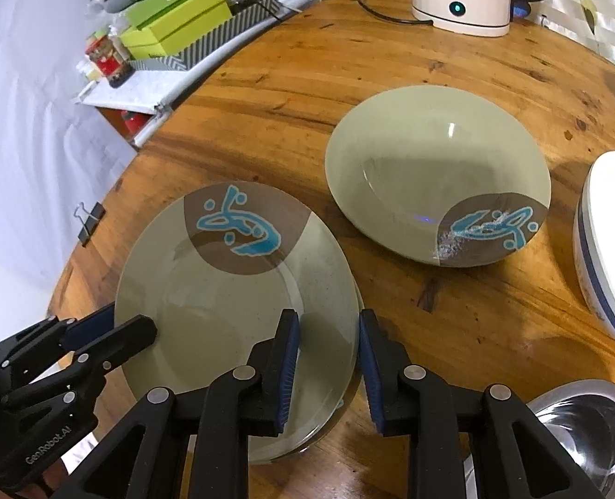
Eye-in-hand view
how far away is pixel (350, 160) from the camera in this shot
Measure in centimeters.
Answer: about 17.5 centimeters
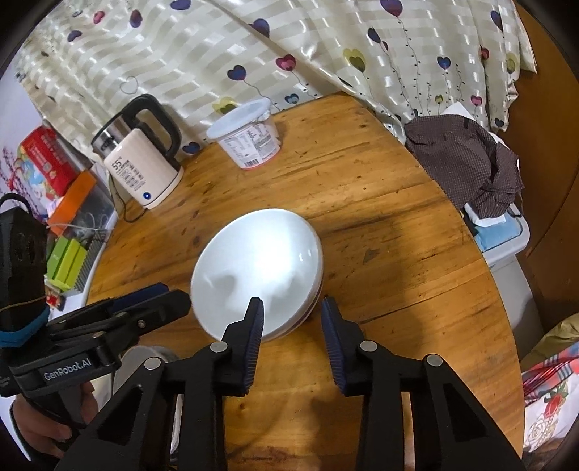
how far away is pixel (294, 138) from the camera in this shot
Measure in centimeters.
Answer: about 36.8 centimeters
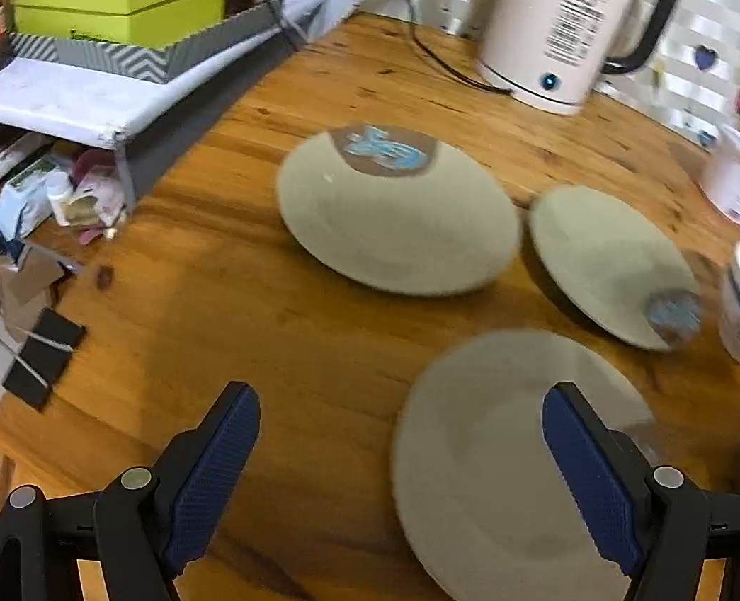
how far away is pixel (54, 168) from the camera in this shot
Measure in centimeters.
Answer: about 52.6 centimeters
